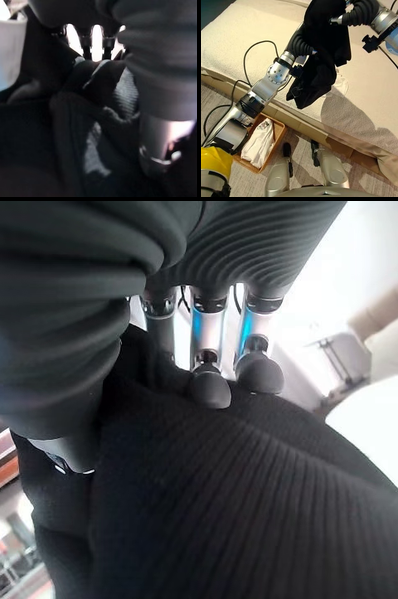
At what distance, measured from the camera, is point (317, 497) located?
0.229 ft

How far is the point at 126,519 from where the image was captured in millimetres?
64

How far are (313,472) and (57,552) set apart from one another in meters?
0.10

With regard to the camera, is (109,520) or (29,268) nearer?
(29,268)

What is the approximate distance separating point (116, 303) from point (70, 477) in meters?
0.08

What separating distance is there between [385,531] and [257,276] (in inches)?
3.45

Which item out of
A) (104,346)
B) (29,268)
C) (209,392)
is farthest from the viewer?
(209,392)

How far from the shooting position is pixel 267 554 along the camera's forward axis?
0.185 ft

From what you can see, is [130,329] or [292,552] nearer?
[292,552]

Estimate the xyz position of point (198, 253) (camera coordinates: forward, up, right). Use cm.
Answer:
(8.6, 4.6, 0.0)

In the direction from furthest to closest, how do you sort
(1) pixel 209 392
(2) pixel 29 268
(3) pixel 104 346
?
(1) pixel 209 392
(3) pixel 104 346
(2) pixel 29 268

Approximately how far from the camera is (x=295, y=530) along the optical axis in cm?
6.1

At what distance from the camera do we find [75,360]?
59 mm

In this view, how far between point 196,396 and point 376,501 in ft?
0.20

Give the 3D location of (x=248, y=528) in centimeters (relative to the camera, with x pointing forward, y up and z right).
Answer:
(6.0, -2.9, 1.1)

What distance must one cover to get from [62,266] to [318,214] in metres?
0.07

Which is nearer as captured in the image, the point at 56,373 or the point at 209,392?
the point at 56,373

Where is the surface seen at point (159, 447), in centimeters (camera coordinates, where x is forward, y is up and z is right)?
(7.5, -1.4, -1.2)

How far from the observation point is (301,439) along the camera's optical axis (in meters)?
0.10

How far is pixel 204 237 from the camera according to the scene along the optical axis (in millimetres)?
79

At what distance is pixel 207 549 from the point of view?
5.6 centimetres

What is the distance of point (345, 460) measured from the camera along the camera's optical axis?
3.79 inches

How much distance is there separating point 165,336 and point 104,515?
103mm
